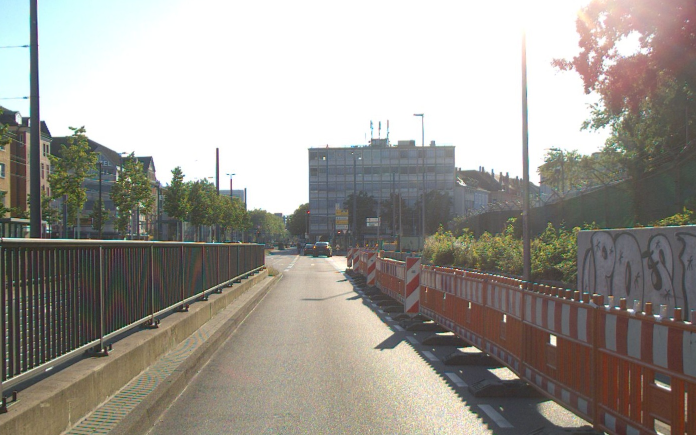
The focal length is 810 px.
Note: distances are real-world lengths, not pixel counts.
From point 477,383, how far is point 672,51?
64.9 ft

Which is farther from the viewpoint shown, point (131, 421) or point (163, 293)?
point (163, 293)

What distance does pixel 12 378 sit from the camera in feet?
16.6

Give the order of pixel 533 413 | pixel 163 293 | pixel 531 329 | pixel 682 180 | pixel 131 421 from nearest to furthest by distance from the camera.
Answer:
pixel 131 421 → pixel 533 413 → pixel 531 329 → pixel 163 293 → pixel 682 180

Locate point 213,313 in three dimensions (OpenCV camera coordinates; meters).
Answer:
(-2.41, 1.63, 14.41)

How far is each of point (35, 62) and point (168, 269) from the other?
1696cm

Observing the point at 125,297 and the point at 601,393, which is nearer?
the point at 601,393

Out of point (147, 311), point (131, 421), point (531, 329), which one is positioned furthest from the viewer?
point (147, 311)

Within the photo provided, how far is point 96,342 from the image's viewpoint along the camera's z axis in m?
7.02

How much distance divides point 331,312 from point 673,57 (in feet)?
45.4

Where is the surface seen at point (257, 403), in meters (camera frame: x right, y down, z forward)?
(-0.86, 1.69, 7.64)

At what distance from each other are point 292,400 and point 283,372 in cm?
177

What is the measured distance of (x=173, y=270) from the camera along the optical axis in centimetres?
1135

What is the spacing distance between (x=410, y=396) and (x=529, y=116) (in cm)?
1179

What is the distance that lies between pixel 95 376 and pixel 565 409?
167 inches

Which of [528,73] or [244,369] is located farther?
[528,73]

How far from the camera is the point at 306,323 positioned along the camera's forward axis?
1546cm

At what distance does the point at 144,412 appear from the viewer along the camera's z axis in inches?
255

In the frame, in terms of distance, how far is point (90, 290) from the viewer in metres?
7.00

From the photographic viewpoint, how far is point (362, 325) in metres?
15.3

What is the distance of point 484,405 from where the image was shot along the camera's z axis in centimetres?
765

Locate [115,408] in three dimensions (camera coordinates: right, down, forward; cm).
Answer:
(-190, 149, 651)

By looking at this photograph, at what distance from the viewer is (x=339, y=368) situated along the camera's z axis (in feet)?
32.0
